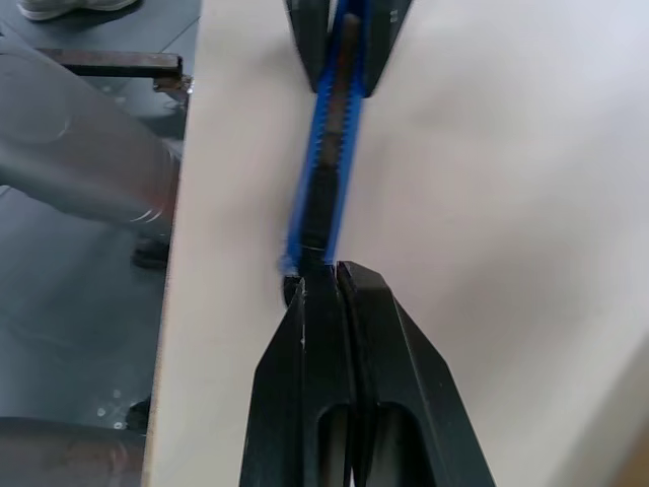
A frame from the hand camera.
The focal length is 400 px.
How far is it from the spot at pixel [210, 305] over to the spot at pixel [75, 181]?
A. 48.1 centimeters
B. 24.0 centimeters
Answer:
B. 24.0 centimeters
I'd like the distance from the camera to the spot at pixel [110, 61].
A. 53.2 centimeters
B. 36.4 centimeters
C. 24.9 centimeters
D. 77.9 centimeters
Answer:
D. 77.9 centimeters
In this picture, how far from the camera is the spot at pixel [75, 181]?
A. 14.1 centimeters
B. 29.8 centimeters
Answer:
B. 29.8 centimeters
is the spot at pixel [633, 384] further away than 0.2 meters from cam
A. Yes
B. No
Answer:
B. No
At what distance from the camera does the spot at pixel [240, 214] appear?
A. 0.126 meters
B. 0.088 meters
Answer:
A. 0.126 meters
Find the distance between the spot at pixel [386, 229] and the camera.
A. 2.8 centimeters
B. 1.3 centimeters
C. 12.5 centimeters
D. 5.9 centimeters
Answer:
C. 12.5 centimeters
